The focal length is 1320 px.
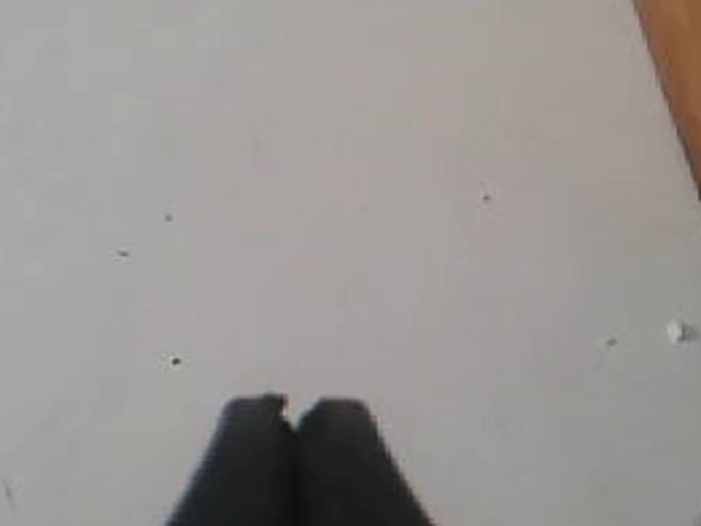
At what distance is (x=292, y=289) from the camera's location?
1.047ft

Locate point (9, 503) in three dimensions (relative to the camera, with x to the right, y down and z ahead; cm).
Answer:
(-7.2, 5.0, 28.4)

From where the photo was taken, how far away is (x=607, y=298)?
0.312 meters

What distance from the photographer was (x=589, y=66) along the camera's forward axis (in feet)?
1.214

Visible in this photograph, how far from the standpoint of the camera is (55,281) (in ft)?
1.070

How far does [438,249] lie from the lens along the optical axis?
0.326 m

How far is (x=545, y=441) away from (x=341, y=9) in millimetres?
163

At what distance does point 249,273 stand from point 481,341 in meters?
0.059

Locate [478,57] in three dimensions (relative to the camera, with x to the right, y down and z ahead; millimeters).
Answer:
(36, -58, 375)

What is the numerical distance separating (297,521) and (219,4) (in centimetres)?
32.4

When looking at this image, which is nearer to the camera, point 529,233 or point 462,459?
point 462,459

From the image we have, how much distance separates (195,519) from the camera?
3.72 inches

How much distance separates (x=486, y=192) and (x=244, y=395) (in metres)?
0.084

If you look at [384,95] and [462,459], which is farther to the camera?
[384,95]

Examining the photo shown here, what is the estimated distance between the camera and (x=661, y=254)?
320 millimetres

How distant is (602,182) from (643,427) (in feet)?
0.245

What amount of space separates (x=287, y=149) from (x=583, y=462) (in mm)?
119

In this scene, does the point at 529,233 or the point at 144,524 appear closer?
the point at 144,524

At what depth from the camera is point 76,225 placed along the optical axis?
340 millimetres

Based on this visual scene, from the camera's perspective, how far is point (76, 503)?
0.283 meters

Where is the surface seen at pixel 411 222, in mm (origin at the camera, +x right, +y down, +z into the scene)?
(15, -10, 332)
